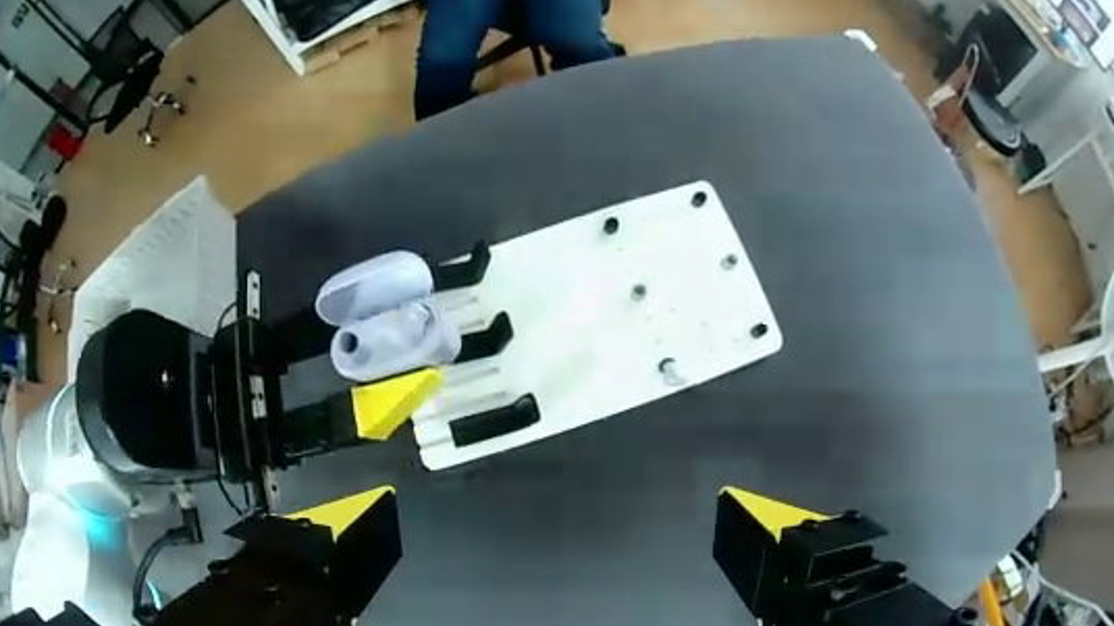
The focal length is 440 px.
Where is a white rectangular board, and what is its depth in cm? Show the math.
Position in the image: (603, 306)
Edges: (543, 229), (608, 415)
Span in the image = sqrt((608 - 543)^2 + (415 - 229)^2) = 197 px
Actual span: about 15.8 cm
Depth = focal length * actual span / span in the image = 440 * 15.8 / 197 = 35.3 cm
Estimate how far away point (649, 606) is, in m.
0.29
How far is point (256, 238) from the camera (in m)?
0.39
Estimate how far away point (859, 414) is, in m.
0.31
